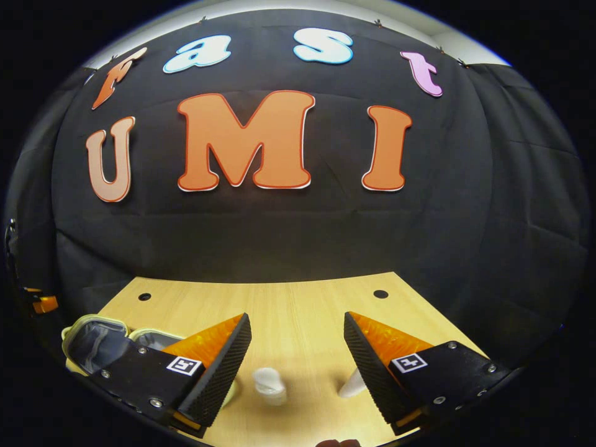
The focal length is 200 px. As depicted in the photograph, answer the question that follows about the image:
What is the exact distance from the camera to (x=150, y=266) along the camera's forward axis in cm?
57.2

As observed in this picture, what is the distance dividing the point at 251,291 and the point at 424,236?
70.5 centimetres

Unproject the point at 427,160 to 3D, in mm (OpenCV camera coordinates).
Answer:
(454, -253, 566)

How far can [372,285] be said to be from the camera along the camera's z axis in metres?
0.672

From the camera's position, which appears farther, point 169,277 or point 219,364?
point 169,277

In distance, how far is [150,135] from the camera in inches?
15.73

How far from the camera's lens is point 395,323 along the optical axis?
464 mm

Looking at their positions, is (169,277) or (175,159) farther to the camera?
(169,277)

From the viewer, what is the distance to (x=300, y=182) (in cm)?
53.5

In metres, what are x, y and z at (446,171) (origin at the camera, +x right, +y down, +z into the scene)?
(0.569, -0.233, 0.592)

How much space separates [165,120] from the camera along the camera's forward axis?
0.393m

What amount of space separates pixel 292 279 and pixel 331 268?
144 millimetres

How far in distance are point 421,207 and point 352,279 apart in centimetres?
40.4

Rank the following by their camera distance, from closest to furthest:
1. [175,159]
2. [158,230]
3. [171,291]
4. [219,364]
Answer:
[219,364]
[175,159]
[158,230]
[171,291]

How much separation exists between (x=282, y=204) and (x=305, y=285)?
0.342 m

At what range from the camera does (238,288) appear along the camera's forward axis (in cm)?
65.0

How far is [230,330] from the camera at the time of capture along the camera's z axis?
114mm

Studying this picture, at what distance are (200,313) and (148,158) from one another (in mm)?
546

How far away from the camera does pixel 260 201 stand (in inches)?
21.41

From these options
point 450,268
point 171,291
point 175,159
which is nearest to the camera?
point 175,159

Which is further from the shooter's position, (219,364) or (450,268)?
(450,268)

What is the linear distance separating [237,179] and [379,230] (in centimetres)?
48.8

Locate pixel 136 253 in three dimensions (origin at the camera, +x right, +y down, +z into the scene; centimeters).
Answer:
(-57.3, 11.7, 53.8)
